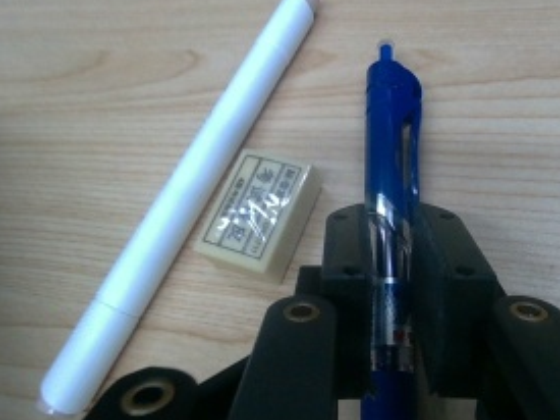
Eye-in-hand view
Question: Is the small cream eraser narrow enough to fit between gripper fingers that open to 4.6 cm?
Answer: yes

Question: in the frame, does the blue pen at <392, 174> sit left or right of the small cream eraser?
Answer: right

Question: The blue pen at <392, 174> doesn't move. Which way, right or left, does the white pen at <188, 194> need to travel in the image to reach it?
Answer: right

